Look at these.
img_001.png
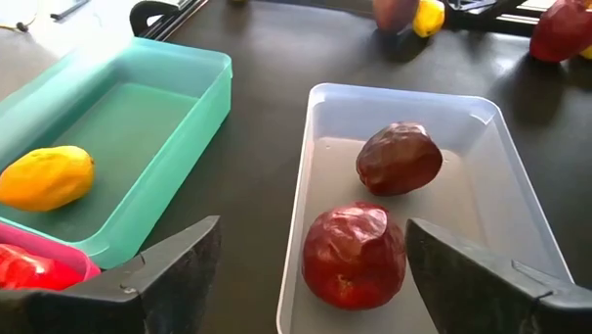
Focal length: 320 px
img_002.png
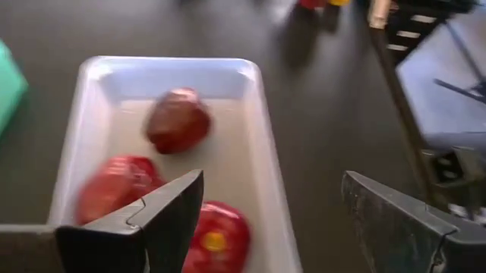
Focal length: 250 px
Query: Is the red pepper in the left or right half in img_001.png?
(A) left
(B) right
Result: (A)
